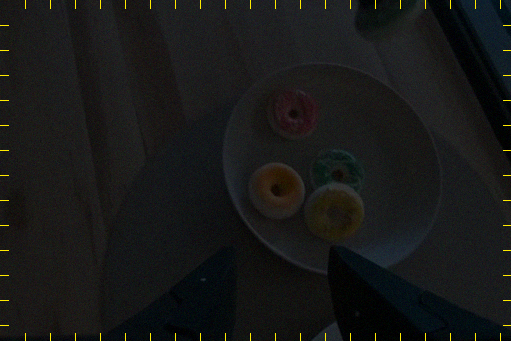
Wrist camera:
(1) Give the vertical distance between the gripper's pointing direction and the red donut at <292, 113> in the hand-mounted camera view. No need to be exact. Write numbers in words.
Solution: Up: thirteen millimetres
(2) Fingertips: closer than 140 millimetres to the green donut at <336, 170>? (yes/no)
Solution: No
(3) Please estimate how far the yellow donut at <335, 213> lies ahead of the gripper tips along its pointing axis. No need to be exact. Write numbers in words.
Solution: One hundred seventy-one millimetres
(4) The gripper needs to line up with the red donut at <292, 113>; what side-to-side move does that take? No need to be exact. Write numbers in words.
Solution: Right: twenty-seven millimetres
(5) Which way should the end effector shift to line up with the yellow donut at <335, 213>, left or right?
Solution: Right
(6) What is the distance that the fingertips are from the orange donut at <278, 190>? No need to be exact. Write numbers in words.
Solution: One hundred ninety-eight millimetres
